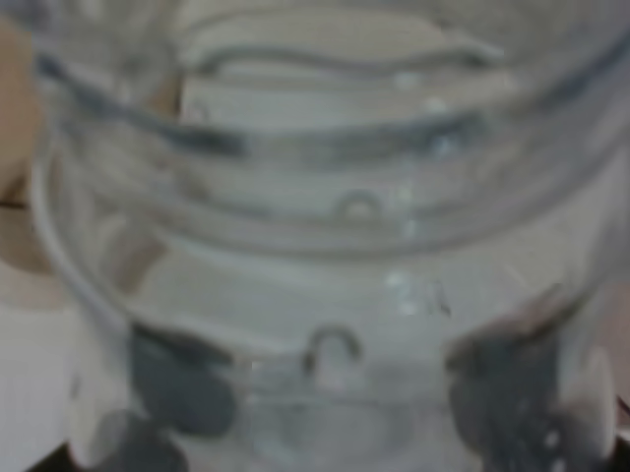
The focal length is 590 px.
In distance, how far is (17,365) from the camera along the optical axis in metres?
0.243

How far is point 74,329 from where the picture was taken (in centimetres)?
25.1

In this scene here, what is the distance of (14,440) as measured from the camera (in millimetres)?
235

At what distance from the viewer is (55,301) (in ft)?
0.824

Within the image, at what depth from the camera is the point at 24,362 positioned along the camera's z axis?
0.244 m

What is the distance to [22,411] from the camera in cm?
23.9

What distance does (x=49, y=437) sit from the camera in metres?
0.238
